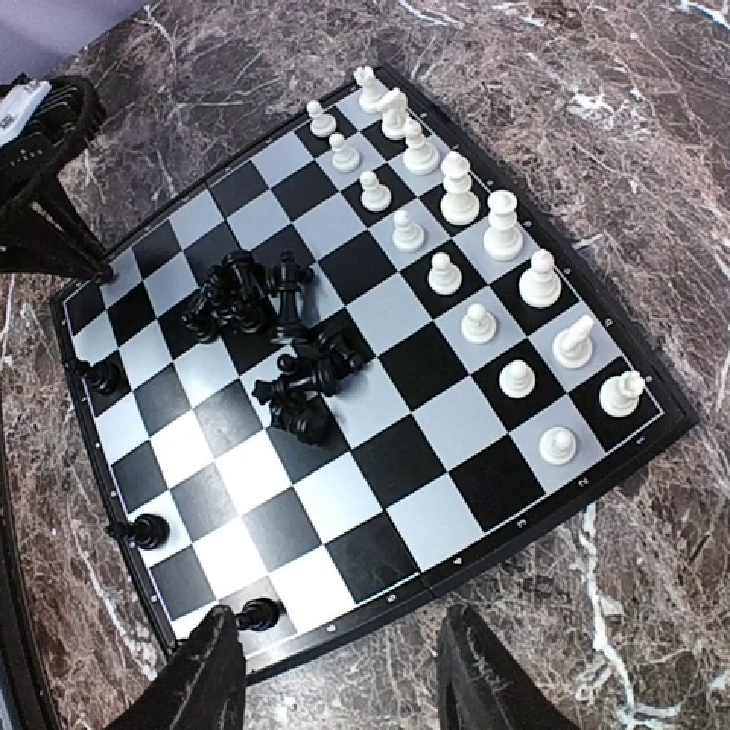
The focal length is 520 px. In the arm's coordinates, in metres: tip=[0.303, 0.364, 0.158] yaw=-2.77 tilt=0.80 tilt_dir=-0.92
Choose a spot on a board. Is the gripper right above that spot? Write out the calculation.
Board: at (429, 485)
Where the gripper would land: (423, 575)
Error right in the picture ~ 0.004 m
Error up in the picture ~ 0.039 m
Picture right, in the arm's axes = (cos(yaw), sin(yaw)) = (cos(-2.77), sin(-2.77)) = (-0.932, -0.363)
Picture up, in the arm's axes = (-sin(yaw), cos(yaw)) = (0.363, -0.932)
Move = error right * picture right + error up * picture up = 0.004 * (-0.932, -0.363) + 0.039 * (0.363, -0.932) = (0.010, -0.038) m
Goal = tip + move = (0.303, 0.364) + (0.010, -0.038) = (0.313, 0.326) m
Distance to move = sqrt(0.010**2 + (-0.038)**2) = 0.039 m
Lined up (within 0.02 m)? 0.039 >= 0.02, so no
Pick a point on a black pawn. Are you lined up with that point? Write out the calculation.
Black pawn: at (148, 531)
Where the gripper would land: (423, 575)
Error right in the picture ~ -0.137 m
Error up in the picture ~ 0.017 m
Picture right, in the arm's axes = (cos(yaw), sin(yaw)) = (cos(-2.77), sin(-2.77)) = (-0.932, -0.363)
Picture up, in the arm's axes = (-sin(yaw), cos(yaw)) = (0.363, -0.932)
Move = error right * picture right + error up * picture up = -0.137 * (-0.932, -0.363) + 0.017 * (0.363, -0.932) = (0.134, 0.034) m
Goal = tip + move = (0.303, 0.364) + (0.134, 0.034) = (0.437, 0.398) m
Distance to move = sqrt(0.134**2 + 0.034**2) = 0.138 m
Lined up (within 0.02 m)? 0.138 >= 0.02, so no
